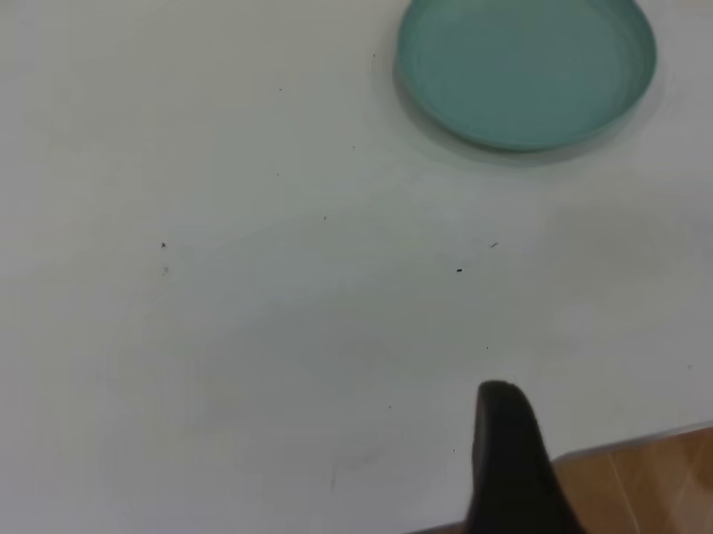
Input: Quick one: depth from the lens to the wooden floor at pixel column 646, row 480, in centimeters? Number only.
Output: 40.4
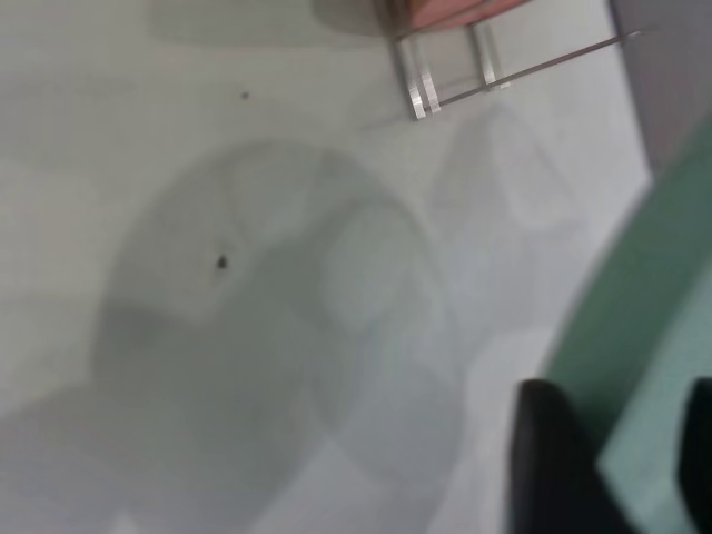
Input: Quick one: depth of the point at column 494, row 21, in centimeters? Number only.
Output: 40.6
